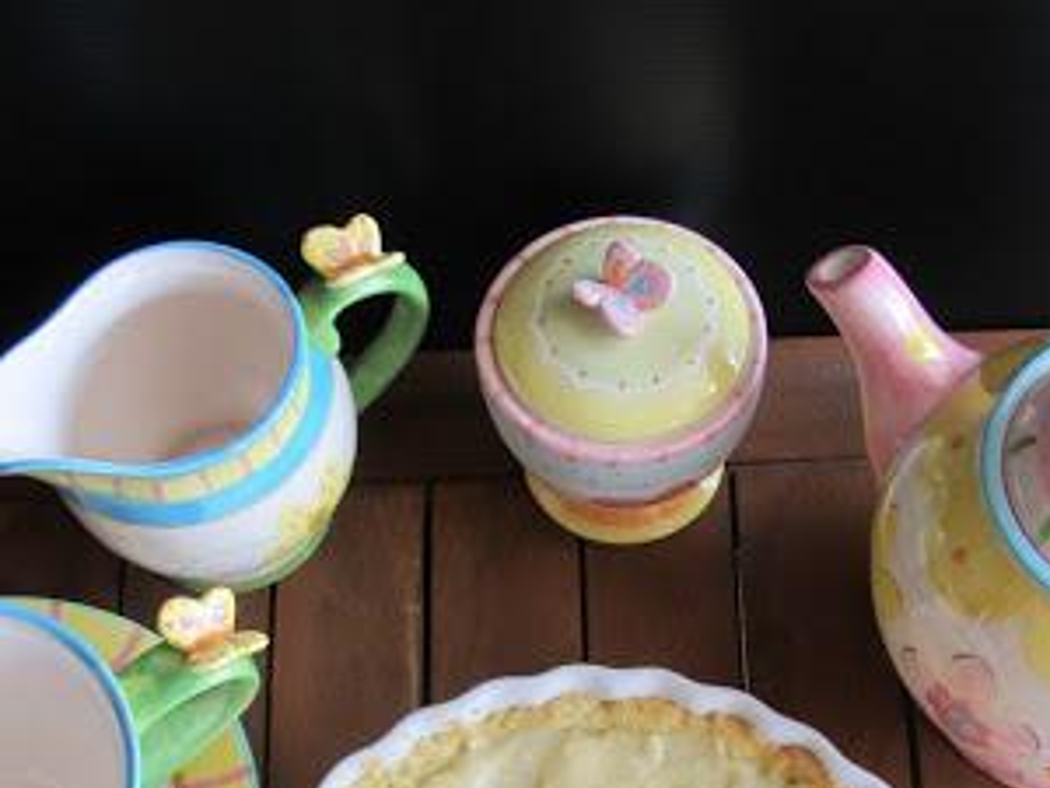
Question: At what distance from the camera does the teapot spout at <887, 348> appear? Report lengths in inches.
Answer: Maybe 39.3 inches.

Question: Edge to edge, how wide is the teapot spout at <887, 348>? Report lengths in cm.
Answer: Looks like 3.0 centimetres.

